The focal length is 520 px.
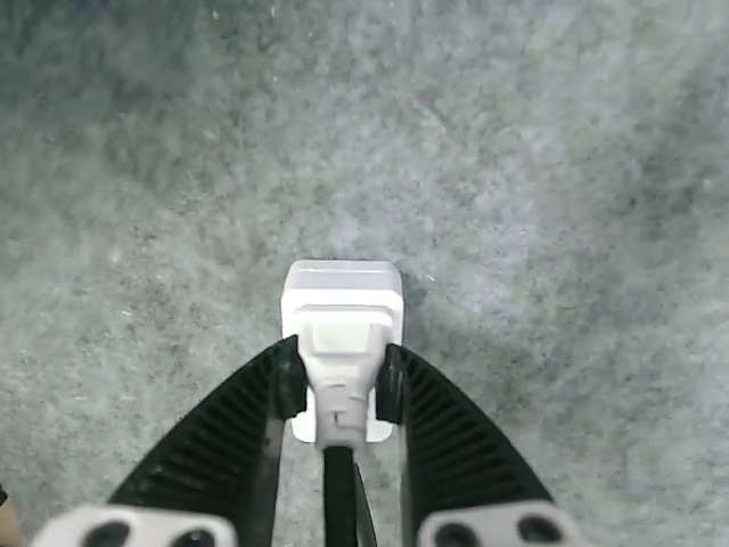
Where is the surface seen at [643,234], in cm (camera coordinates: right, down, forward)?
(7.3, -0.9, 13.3)

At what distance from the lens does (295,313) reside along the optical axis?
127mm

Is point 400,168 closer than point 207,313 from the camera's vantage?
Yes

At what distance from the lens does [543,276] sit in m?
0.14

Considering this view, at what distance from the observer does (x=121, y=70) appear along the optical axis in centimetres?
12.1

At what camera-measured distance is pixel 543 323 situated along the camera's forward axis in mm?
146

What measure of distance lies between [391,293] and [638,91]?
2.85 inches

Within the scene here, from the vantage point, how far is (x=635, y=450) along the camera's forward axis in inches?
6.54

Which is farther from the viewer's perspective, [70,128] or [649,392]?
[649,392]

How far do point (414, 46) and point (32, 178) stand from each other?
10.3 cm

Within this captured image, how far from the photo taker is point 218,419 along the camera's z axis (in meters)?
0.10

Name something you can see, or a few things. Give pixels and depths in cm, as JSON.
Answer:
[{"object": "white plug", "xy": [343, 342], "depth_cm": 12.4}, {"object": "white socket", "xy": [343, 283], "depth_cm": 12.9}]

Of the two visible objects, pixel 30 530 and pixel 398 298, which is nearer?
pixel 398 298

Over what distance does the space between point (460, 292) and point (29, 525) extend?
205 millimetres

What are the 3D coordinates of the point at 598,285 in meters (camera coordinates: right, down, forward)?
(0.065, 0.005, 0.141)

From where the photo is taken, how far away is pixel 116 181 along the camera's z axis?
0.13 m

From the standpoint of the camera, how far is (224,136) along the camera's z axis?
0.12 meters

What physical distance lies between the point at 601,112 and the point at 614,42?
0.01 metres
